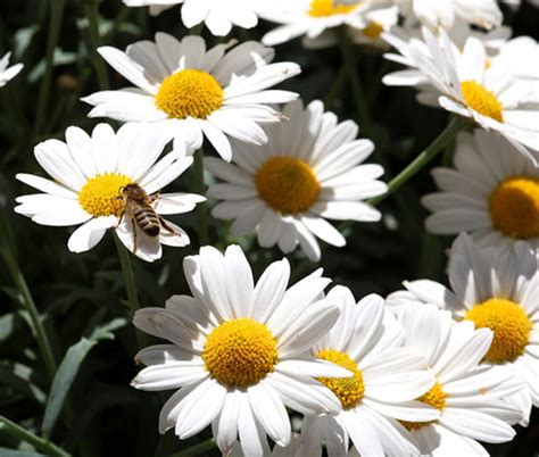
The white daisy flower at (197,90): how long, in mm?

49 millimeters

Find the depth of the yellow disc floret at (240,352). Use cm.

29.9 centimeters

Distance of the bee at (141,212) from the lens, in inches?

11.8 inches

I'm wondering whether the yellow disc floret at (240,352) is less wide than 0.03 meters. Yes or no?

yes

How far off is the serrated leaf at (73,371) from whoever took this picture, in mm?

323 millimeters

